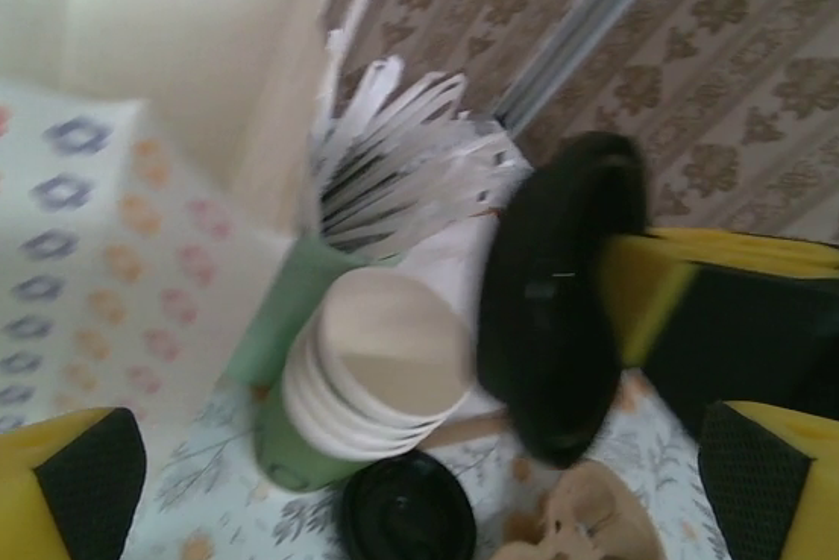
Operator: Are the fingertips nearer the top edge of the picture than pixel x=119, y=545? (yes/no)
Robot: Yes
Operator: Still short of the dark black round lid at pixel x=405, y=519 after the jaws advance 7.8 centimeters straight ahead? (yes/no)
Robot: Yes
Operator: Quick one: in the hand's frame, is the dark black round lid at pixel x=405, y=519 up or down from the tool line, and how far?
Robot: 27.8 centimeters down
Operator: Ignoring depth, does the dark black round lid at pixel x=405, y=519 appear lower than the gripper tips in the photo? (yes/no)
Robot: Yes
